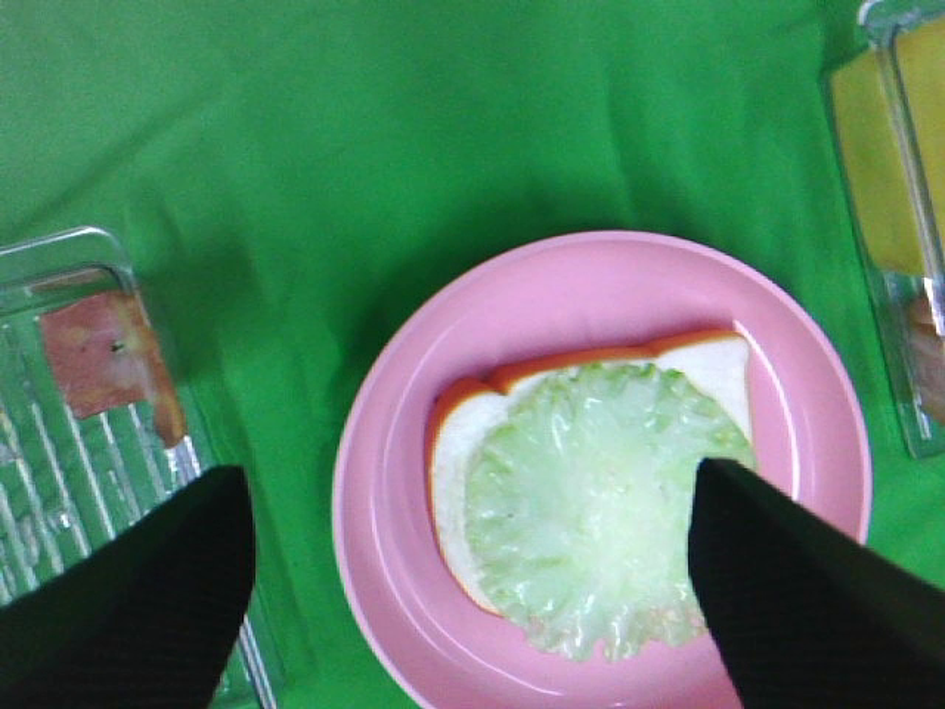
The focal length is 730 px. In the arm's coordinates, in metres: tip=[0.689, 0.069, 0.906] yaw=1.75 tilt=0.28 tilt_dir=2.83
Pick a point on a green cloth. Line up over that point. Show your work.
Green cloth: pixel (303, 163)
Where the gripper would land: (405, 360)
Offset right in the picture ≈ -0.039 m
Offset up in the picture ≈ 0.072 m
Picture right, in the arm's axes = (cos(yaw), sin(yaw)) = (cos(1.75), sin(1.75)) = (-0.178, 0.984)
Picture up, in the arm's axes = (-sin(yaw), cos(yaw)) = (-0.984, -0.178)
Move = offset right × picture right + offset up × picture up = -0.039 × (-0.178, 0.984) + 0.072 × (-0.984, -0.178) = (-0.064, -0.051) m
Goal = tip + move = (0.689, 0.069) + (-0.064, -0.051) = (0.625, 0.018) m
Length of the move = √((-0.064)² + (-0.051)²) = 0.082 m
Lined up to begin with (within 0.02 m)? 0.082 ≥ 0.02, so no
